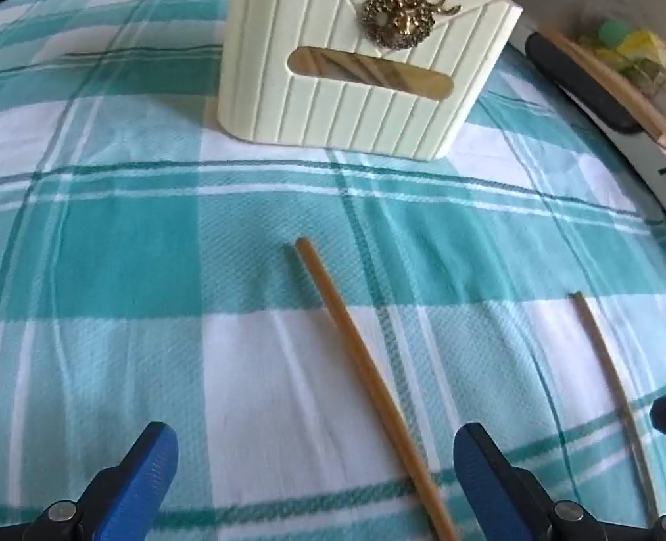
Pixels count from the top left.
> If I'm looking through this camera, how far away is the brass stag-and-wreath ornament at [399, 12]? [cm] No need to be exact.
17 cm
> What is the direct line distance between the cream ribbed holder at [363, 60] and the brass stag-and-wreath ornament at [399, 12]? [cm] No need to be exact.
3 cm
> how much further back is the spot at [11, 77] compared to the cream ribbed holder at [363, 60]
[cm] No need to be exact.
4 cm
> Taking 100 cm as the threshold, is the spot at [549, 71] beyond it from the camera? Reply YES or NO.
NO
